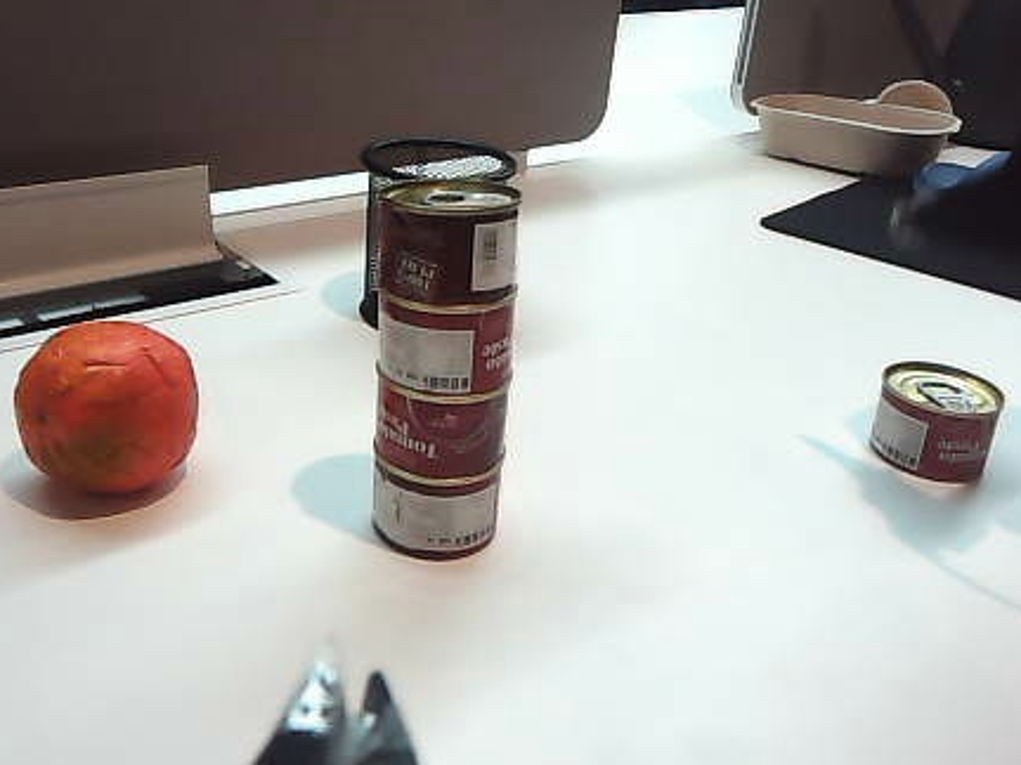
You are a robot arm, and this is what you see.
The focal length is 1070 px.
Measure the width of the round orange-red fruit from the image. 2.8 inches
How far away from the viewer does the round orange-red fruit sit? 16.6 inches
